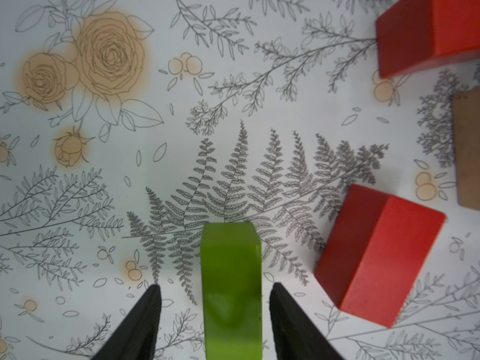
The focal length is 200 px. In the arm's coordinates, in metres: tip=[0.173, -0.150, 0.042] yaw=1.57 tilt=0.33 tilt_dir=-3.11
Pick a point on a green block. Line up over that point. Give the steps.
Green block: pixel (230, 241)
Spot straight below the gripper: (212, 292)
Gap right in the image ≈ 0.009 m
Gap up in the image ≈ 0.022 m
Image right, in the arm's axes = (cos(yaw), sin(yaw)) = (cos(1.57), sin(1.57)) = (0.001, 1.000)
Image up, in the arm's axes = (-sin(yaw), cos(yaw)) = (-1.000, 0.001)
Move = gap right × image right + gap up × image up = 0.009 × (0.001, 1.000) + 0.022 × (-1.000, 0.001) = (-0.022, 0.009) m
Target = tip + move = (0.173, -0.150) + (-0.022, 0.009) = (0.151, -0.141) m
Length of the move = √((-0.022)² + 0.009²) = 0.024 m
Lined up before moving (within 0.02 m)? 0.024 ≥ 0.02, so no
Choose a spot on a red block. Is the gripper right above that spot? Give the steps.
Red block: pixel (384, 233)
Spot straight below the gripper: (212, 292)
Gap right in the image ≈ 0.081 m
Gap up in the image ≈ 0.026 m
Image right, in the arm's axes = (cos(yaw), sin(yaw)) = (cos(1.57), sin(1.57)) = (0.001, 1.000)
Image up, in the arm's axes = (-sin(yaw), cos(yaw)) = (-1.000, 0.001)
Move = gap right × image right + gap up × image up = 0.081 × (0.001, 1.000) + 0.026 × (-1.000, 0.001) = (-0.026, 0.081) m
Target = tip + move = (0.173, -0.150) + (-0.026, 0.081) = (0.147, -0.069) m
Length of the move = √((-0.026)² + 0.081²) = 0.085 m
Lined up (within 0.02 m)? 0.085 ≥ 0.02, so no
